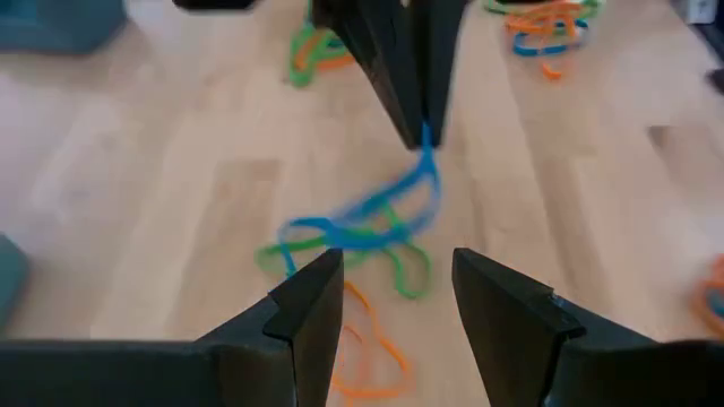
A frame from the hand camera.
Move the jaws to point at the corner teal basket seen at (46, 26): how far each way? Roughly is fine.
Answer: Left 30 centimetres, up 10 centimetres.
Please tell me the depth of the corner teal basket seen at (46, 26) as seen from the camera. Roughly is fine.
Answer: 33 centimetres.
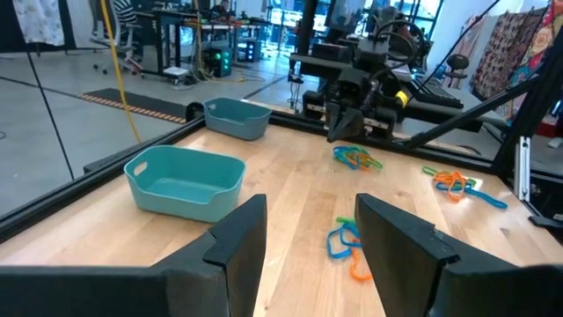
Please tell me the depth of the corner teal basket seen at (185, 180) as seen from the camera. Roughly is fine.
Answer: 46 centimetres.
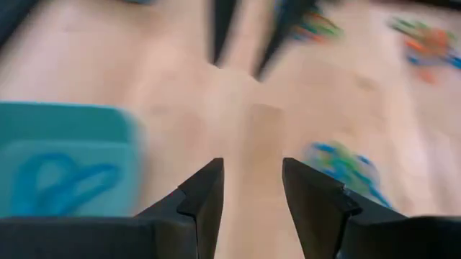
Please tell me the depth of the corner teal basket seen at (70, 175) as seen from the camera. Roughly is fine.
Answer: 23 centimetres.
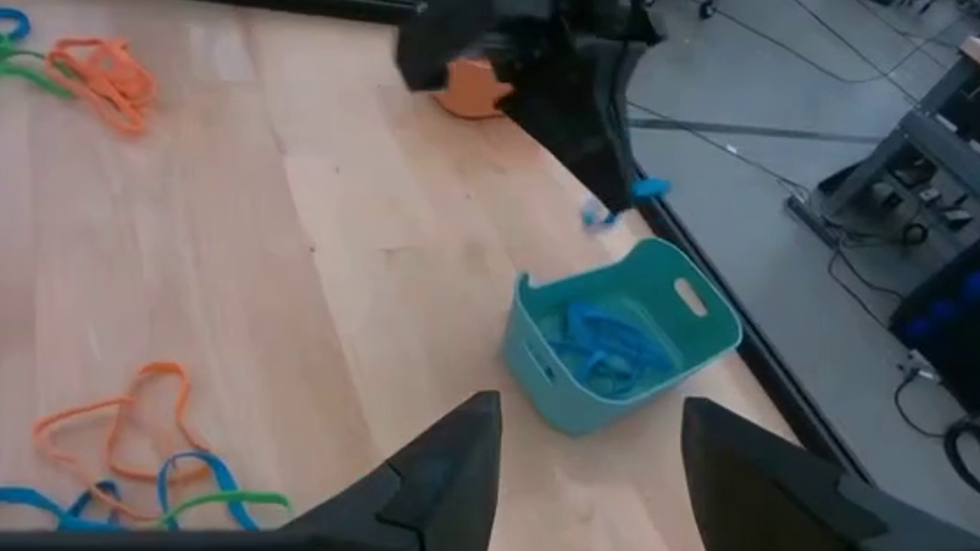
Please tell me the depth of the corner teal basket seen at (632, 286) as seen from the camera. Roughly is fine.
Answer: 44 centimetres.
